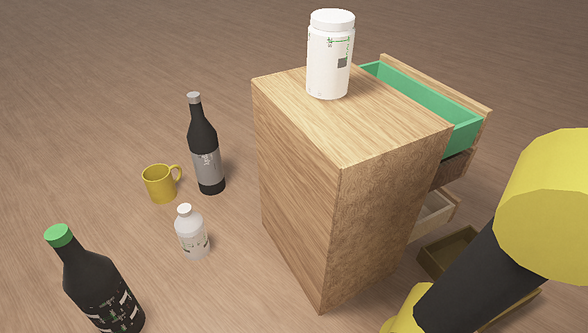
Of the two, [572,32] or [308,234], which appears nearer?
[308,234]

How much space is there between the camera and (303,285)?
703mm

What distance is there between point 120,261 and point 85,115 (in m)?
0.73

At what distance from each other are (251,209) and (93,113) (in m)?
0.81

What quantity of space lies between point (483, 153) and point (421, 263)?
54.2 centimetres

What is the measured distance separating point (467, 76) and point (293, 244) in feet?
4.32

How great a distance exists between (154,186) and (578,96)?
5.618ft

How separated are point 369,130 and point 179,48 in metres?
1.56

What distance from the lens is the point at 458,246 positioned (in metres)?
0.81

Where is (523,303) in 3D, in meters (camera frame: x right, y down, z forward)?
(0.471, 0.281, 0.666)

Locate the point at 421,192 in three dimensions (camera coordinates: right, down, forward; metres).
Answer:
(0.220, 0.045, 0.563)

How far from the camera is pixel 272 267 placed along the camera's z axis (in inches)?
29.89

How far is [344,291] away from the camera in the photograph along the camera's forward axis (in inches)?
25.89

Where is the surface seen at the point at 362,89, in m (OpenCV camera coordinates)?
(0.118, -0.132, 0.562)

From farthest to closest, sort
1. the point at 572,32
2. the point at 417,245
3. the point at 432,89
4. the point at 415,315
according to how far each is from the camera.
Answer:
the point at 572,32, the point at 417,245, the point at 432,89, the point at 415,315

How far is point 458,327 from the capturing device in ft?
1.43

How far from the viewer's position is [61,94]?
53.22 inches

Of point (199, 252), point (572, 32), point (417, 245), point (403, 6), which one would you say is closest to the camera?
point (199, 252)

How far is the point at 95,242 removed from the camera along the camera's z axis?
0.81 meters

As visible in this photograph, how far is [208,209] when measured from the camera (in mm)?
889

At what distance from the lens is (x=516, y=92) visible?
1.41 meters

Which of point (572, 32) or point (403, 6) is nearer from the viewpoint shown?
point (572, 32)
